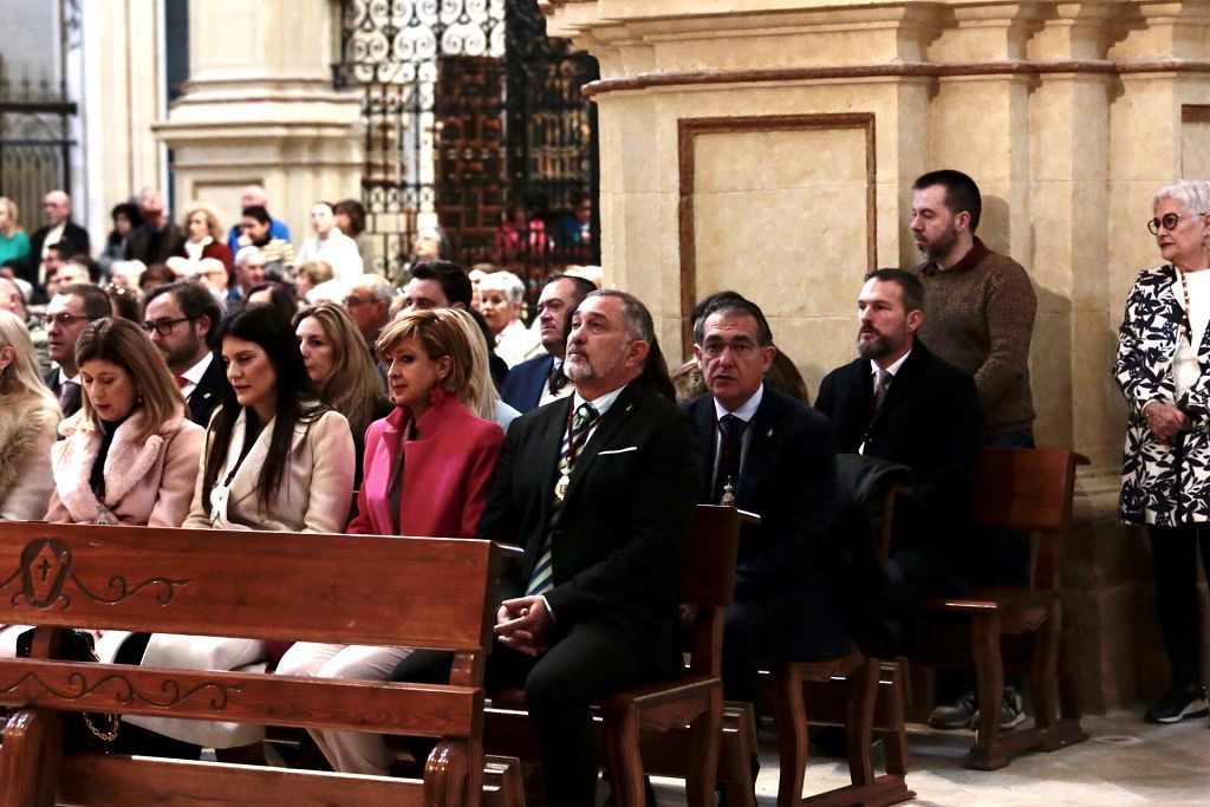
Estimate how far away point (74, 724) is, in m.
7.82
